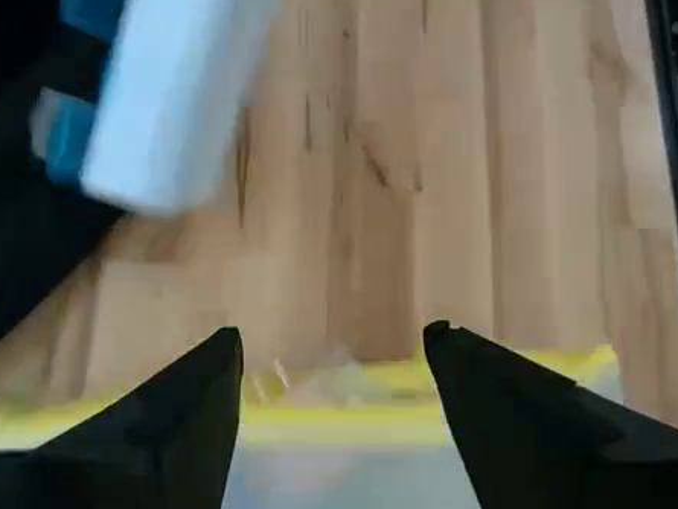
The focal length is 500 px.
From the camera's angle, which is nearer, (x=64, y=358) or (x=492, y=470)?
(x=492, y=470)

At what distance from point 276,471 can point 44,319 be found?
0.137 meters

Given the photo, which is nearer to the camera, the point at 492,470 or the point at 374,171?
the point at 492,470

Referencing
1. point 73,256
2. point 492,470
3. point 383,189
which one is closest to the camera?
point 492,470

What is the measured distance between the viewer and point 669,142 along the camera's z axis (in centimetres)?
36.8

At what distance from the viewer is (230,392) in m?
0.089

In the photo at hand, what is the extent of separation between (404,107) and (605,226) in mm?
153

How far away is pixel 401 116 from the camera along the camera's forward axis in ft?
1.027

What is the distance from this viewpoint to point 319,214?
0.927 feet

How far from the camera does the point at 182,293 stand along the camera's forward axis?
9.88 inches

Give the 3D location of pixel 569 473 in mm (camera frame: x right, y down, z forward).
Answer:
(29, 28, 65)

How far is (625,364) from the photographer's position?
0.314 metres

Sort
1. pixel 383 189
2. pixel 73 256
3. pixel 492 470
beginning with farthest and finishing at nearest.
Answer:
1. pixel 383 189
2. pixel 73 256
3. pixel 492 470

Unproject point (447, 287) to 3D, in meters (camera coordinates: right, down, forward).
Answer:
(0.062, 0.019, 0.294)

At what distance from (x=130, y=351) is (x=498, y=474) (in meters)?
0.203

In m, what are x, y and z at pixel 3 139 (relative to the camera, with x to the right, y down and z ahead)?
(-0.144, -0.049, 0.200)

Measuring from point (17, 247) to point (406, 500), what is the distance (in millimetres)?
225

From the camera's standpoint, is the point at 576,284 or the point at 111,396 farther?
the point at 576,284

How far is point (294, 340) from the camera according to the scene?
261 millimetres

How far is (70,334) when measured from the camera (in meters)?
0.231

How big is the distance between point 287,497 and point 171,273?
0.128m

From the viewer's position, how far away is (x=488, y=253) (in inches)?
12.06

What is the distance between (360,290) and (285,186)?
7.2 centimetres
